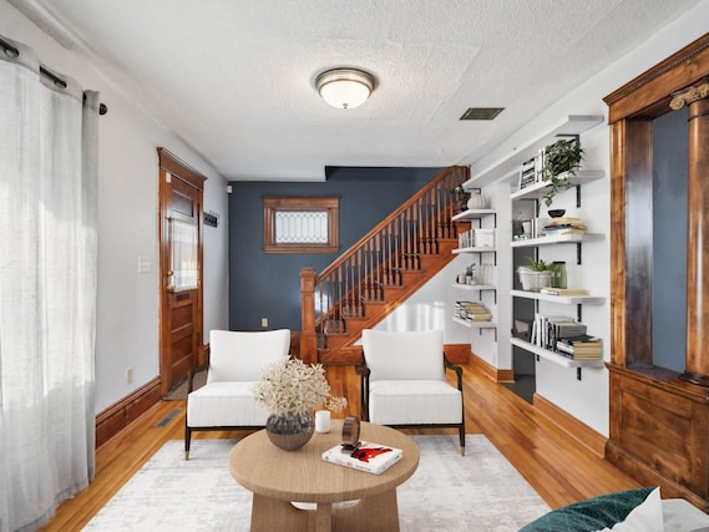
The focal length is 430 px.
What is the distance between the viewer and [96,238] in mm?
2834

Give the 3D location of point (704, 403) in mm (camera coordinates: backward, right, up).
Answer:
(-2287, 1853, -726)

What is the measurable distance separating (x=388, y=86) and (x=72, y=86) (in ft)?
7.19

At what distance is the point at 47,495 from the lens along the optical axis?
229 centimetres

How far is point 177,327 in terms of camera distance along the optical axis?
489cm

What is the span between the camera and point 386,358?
143 inches

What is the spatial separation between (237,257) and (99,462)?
463 centimetres

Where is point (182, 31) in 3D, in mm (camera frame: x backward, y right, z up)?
(-2589, -1044, 1422)

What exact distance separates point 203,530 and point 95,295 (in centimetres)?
160

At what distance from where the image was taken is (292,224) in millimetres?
7364

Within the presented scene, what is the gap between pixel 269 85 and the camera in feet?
11.1

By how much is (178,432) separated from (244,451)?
166cm

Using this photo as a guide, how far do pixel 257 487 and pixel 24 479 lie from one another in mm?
1269

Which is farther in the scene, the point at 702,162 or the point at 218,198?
the point at 218,198

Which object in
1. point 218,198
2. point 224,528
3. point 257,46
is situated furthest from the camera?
point 218,198

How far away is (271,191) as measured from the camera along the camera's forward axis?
7.34m

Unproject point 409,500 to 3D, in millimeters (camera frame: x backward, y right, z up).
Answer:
(-2501, 319, -1366)

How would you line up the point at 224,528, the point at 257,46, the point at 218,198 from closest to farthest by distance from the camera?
the point at 224,528, the point at 257,46, the point at 218,198

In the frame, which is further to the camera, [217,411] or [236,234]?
[236,234]

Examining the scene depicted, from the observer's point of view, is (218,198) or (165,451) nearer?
(165,451)

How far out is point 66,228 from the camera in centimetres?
254

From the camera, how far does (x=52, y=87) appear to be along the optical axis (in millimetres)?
2488

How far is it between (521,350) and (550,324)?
215 centimetres
